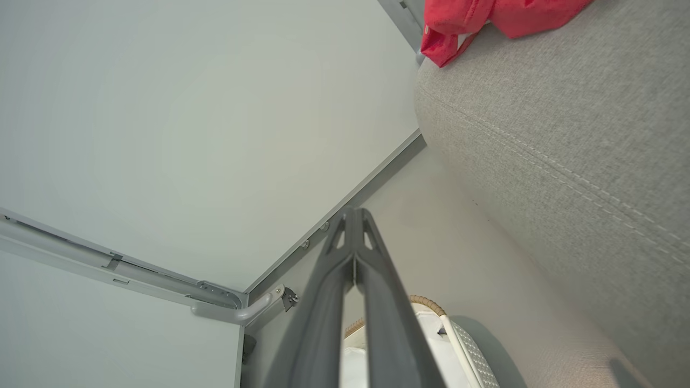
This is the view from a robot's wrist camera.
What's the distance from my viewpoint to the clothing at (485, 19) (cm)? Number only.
22.5
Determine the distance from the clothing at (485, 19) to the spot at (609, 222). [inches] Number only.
7.4
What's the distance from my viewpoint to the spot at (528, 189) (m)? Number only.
0.207
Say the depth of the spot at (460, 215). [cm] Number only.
58.4
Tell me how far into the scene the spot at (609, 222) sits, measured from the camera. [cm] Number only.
15.2
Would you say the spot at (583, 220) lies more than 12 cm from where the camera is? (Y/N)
Y
